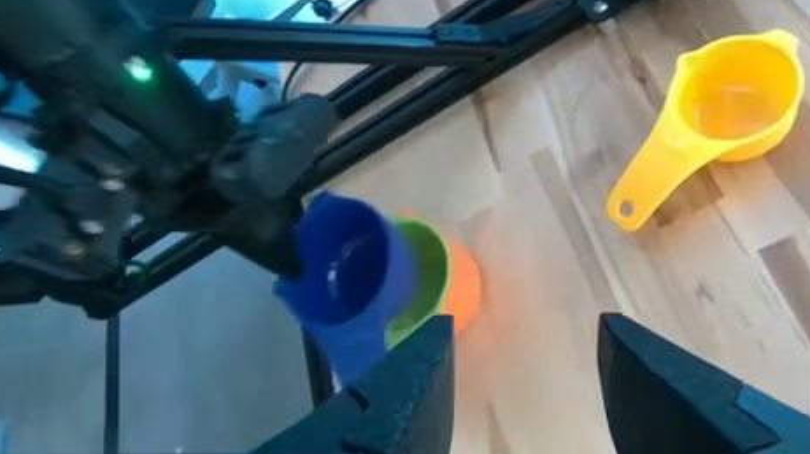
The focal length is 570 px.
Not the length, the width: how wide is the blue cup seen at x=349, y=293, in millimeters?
around 78mm
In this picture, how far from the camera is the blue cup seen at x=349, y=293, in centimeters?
around 35.6cm
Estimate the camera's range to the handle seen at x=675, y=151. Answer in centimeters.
around 33.2cm
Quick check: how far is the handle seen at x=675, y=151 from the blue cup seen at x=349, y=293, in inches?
around 8.5in
